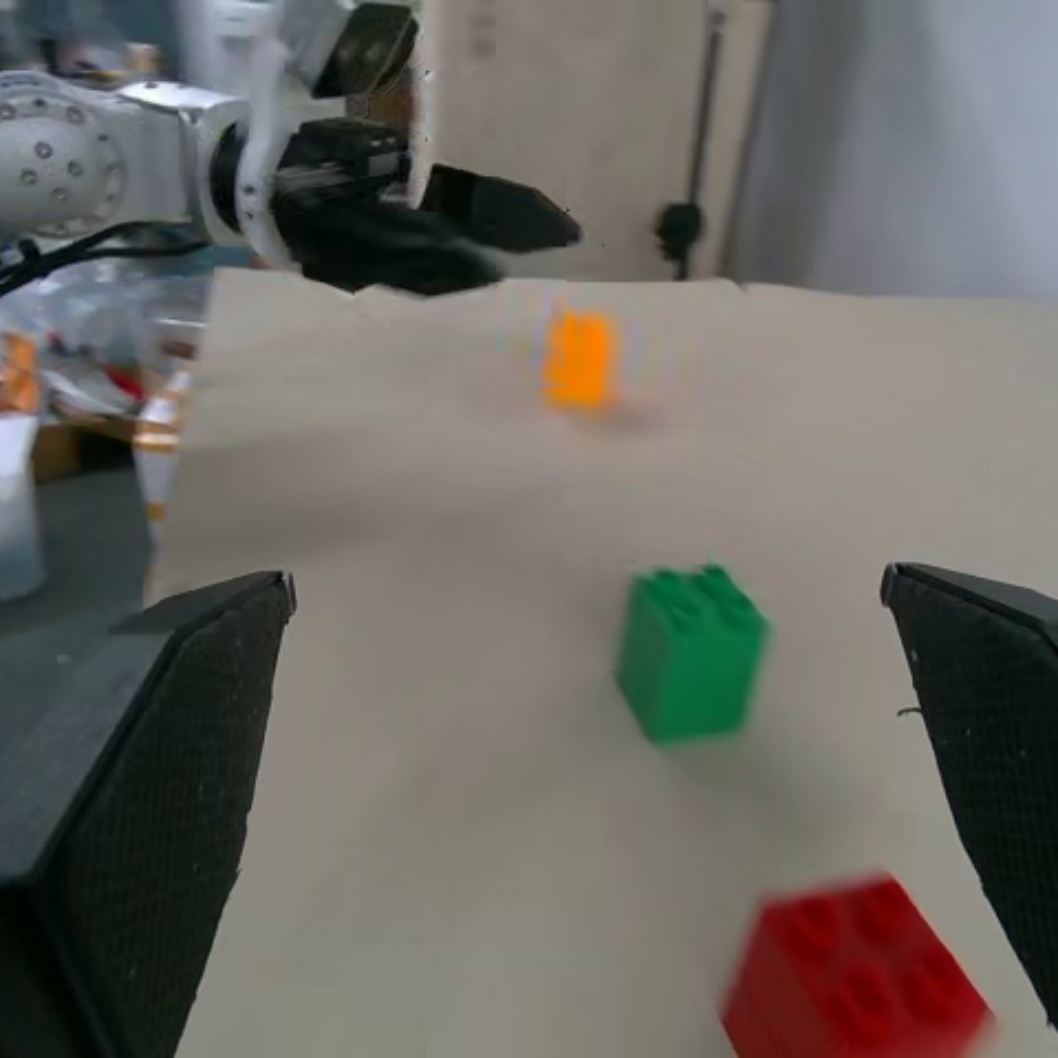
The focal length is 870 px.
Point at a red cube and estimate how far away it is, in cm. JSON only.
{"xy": [854, 970], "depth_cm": 15.0}
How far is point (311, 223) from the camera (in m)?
0.33
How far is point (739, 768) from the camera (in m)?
0.25
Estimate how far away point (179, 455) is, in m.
0.39
